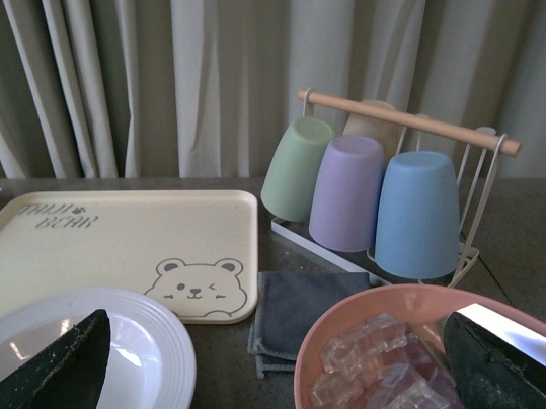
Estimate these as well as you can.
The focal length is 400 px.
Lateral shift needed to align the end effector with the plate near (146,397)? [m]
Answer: 0.088 left
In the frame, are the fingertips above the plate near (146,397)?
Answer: yes
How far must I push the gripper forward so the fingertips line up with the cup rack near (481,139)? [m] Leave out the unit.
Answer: 0.286
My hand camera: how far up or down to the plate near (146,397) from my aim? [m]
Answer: 0.210 down
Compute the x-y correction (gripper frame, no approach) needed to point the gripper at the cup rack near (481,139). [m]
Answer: 0.209 right, then 0.040 down
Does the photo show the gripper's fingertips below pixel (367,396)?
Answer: no
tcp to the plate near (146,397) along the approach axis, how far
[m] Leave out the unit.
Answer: 0.139
